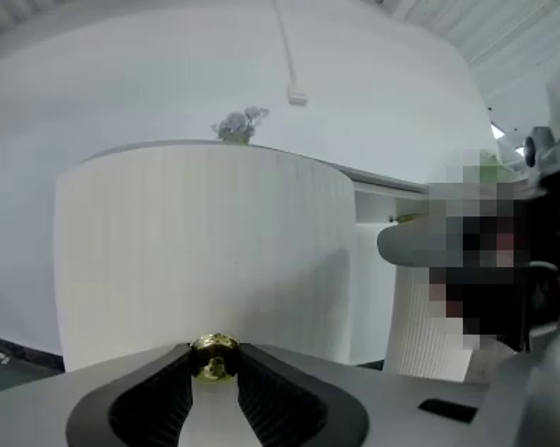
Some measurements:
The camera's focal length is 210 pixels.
[INFO] the spot at pixel (360, 101) distance to camera: 1086 mm
[INFO] knob position in the image: (215, 356)
[INFO] Euclidean the spot at pixel (176, 324)–the spot at pixel (159, 333): 11 mm
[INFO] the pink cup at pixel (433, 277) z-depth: Not in the image
